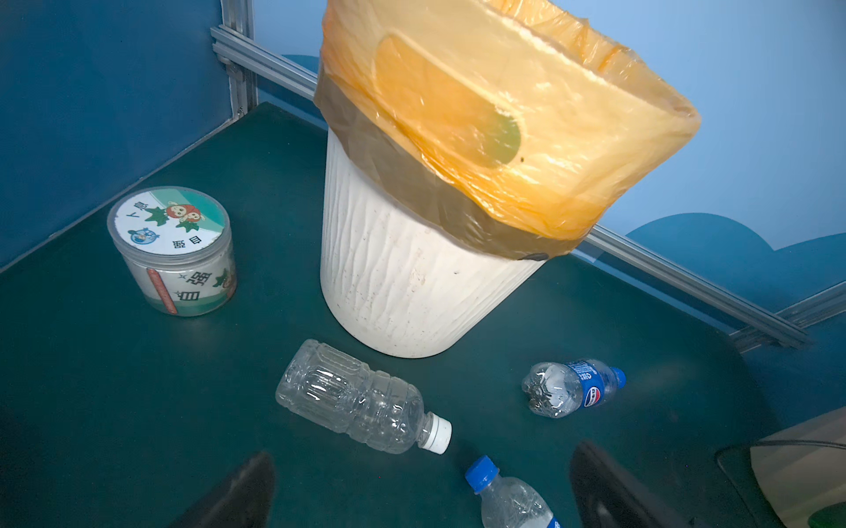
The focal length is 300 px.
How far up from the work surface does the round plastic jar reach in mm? The round plastic jar rises 86 millimeters from the work surface.
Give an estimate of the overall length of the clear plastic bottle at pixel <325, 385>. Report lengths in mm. Based on the photo, the length of the clear plastic bottle at pixel <325, 385> is estimated at 157 millimeters.
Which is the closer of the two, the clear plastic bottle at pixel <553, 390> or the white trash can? Looking at the clear plastic bottle at pixel <553, 390> and the white trash can, the camera sits closer to the white trash can.
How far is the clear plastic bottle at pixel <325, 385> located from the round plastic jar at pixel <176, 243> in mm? The 3D distance between the clear plastic bottle at pixel <325, 385> and the round plastic jar at pixel <176, 243> comes to 162 millimeters.
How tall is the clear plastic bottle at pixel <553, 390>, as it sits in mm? In this pose, the height of the clear plastic bottle at pixel <553, 390> is 58 millimeters.
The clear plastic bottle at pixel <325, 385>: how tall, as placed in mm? The clear plastic bottle at pixel <325, 385> rises 59 millimeters from the work surface.
